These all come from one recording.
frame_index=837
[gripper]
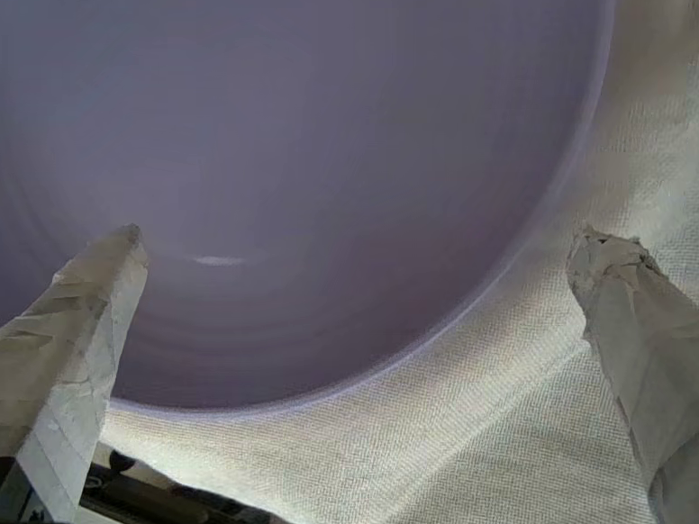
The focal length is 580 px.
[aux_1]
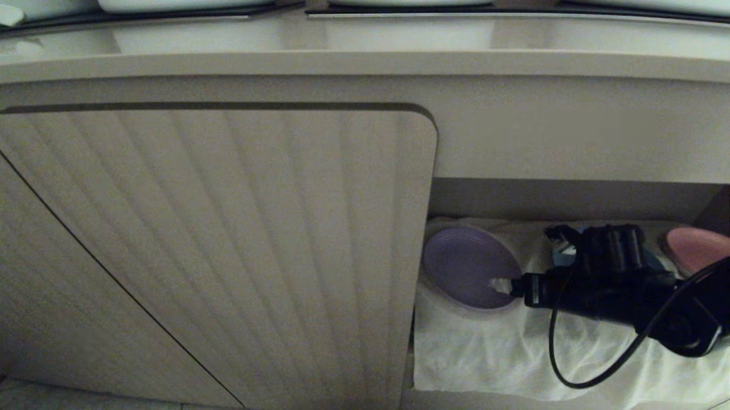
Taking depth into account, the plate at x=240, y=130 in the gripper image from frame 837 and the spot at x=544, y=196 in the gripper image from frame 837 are 0.09 m apart.
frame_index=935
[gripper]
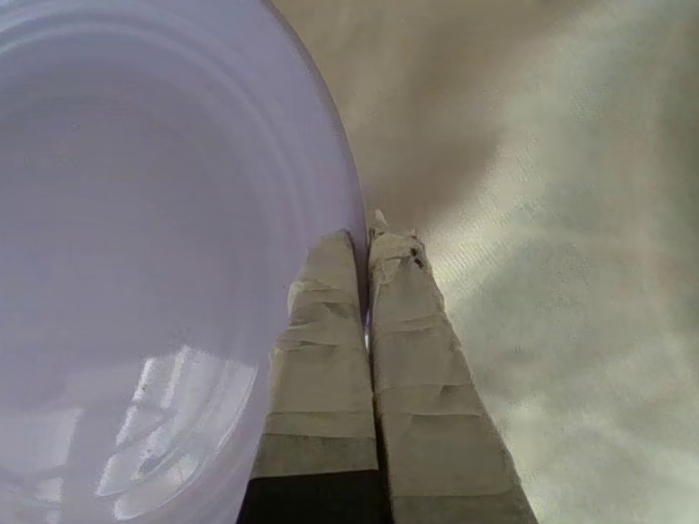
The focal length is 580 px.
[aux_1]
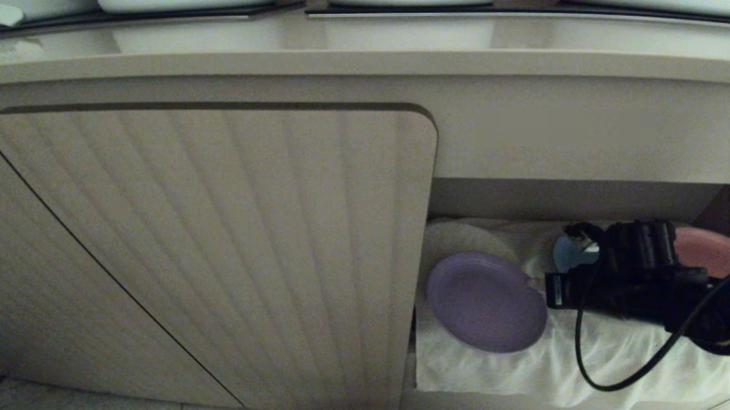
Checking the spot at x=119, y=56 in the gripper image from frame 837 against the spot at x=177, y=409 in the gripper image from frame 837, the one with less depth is the spot at x=177, y=409 in the gripper image from frame 837.
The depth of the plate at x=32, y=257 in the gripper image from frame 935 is 0.18 m.
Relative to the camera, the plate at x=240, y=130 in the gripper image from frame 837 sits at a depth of 0.17 m.
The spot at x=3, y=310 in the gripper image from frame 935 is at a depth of 0.18 m.
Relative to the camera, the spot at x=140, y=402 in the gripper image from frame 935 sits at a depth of 0.17 m.
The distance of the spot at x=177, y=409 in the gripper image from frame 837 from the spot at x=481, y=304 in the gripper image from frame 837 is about 0.08 m.
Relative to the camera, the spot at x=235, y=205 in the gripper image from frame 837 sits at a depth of 0.16 m.
